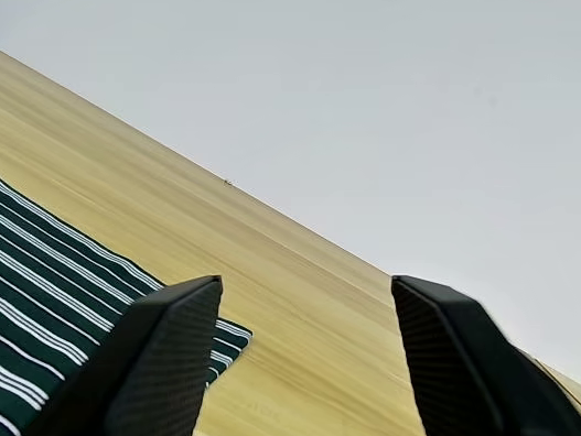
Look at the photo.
Say the depth of the green striped T-shirt near x=22, y=287.
A. 6.2 in B. 21.2 in C. 9.3 in D. 14.1 in
Answer:
C.
What is the distance between the camera and the spot at pixel x=451, y=108?
A. 25.0 in B. 2.6 in C. 11.7 in D. 5.5 in
Answer:
A.
Need to know if the spot at pixel x=311, y=28 is further from the camera than the wooden table near x=288, y=287.
A. Yes B. No
Answer:
A.
Say the depth of the spot at pixel x=135, y=127.
A. 31.5 in B. 137.5 in C. 65.8 in D. 15.0 in
Answer:
A.
nearer the camera? the spot at pixel x=153, y=188 or the spot at pixel x=350, y=14
A. the spot at pixel x=350, y=14 B. the spot at pixel x=153, y=188
Answer:
B.
Can you tell how far the spot at pixel x=315, y=434 is from the camera?
A. 1.5 in B. 5.1 in C. 2.8 in D. 9.2 in
Answer:
D.
